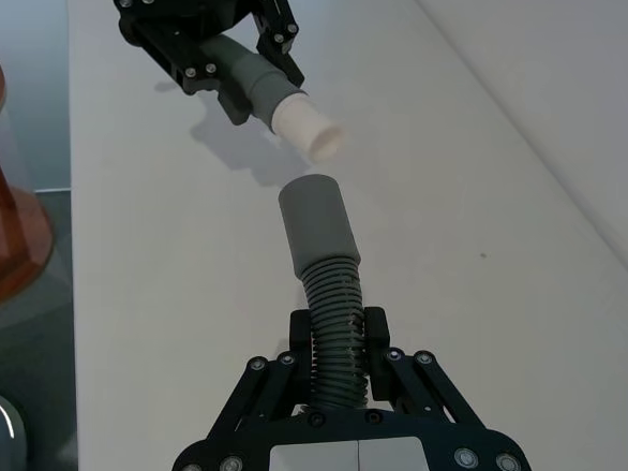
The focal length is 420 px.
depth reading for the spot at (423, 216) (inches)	14.5
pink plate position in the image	Not in the image.
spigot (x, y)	(310, 130)
